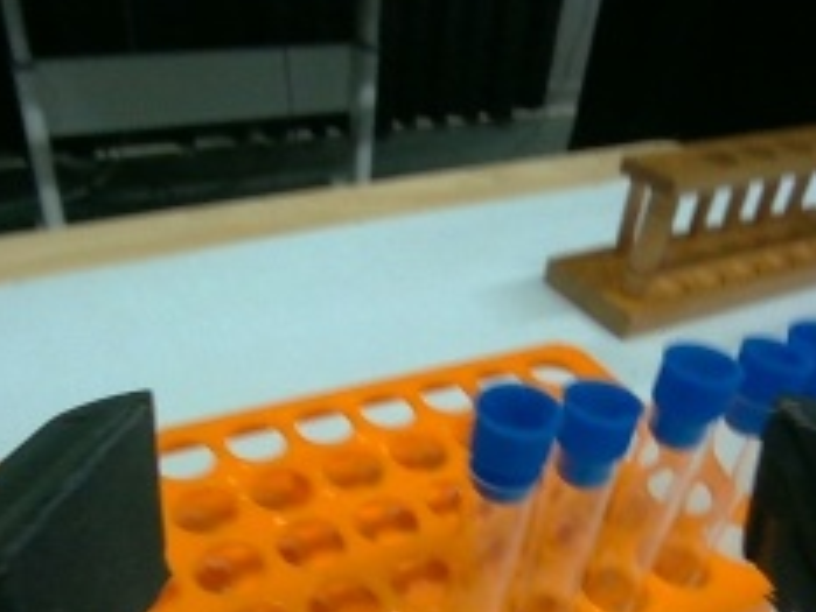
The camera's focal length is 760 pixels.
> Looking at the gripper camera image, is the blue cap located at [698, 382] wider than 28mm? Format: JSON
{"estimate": false}
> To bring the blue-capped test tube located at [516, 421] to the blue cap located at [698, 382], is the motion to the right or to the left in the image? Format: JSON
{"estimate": "right"}
